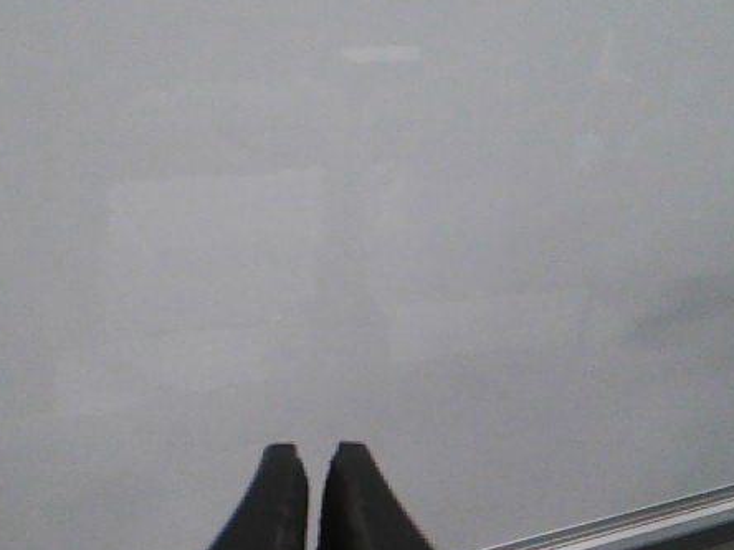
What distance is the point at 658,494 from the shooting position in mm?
385

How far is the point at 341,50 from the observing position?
248 millimetres

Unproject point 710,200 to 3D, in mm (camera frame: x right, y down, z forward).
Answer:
(134, -29, 330)

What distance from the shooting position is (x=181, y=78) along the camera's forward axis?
0.760ft

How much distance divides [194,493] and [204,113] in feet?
0.438

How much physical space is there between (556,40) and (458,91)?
1.51 inches

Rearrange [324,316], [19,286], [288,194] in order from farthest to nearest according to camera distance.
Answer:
[324,316]
[288,194]
[19,286]

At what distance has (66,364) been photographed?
0.249m

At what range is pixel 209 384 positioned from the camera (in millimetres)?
271

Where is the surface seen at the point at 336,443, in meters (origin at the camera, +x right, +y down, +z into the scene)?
(-0.011, 0.062, 0.301)

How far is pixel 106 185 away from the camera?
0.234m

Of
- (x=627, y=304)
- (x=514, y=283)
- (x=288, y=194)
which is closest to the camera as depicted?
(x=288, y=194)

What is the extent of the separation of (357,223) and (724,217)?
0.523 ft

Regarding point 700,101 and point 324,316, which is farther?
point 700,101

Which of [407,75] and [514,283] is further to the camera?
[514,283]

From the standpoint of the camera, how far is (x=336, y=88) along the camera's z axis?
0.251m

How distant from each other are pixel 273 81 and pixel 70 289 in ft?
0.287

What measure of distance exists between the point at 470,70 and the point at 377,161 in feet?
0.137

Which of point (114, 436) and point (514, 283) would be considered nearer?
point (114, 436)

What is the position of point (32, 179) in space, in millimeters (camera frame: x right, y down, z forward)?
(-94, -27, 225)

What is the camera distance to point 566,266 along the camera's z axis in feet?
1.030

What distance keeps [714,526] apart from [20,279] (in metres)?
0.353

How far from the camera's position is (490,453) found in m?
0.334
